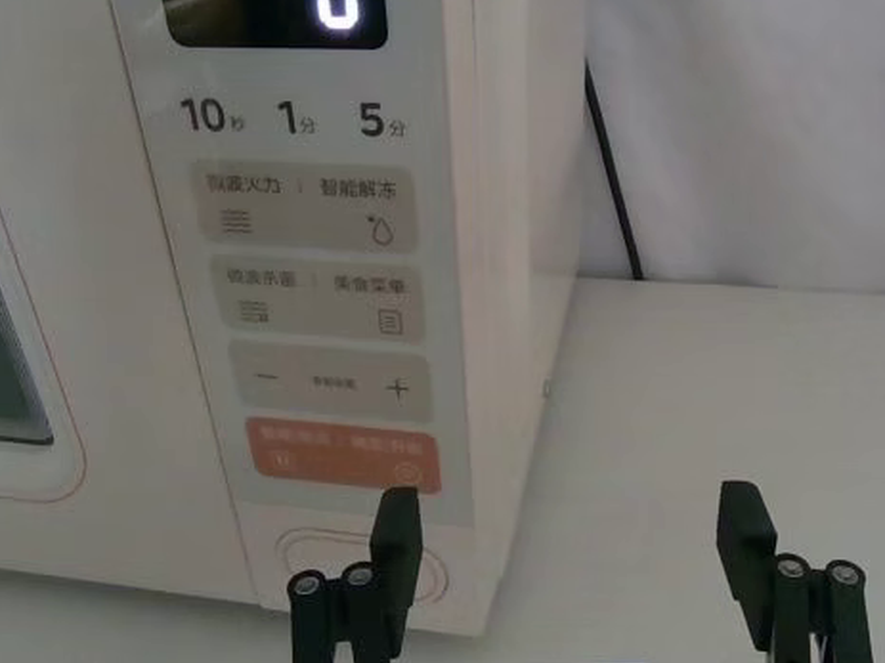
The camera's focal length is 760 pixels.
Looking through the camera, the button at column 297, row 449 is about 22 cm away.
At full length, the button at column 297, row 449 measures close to 6 cm.
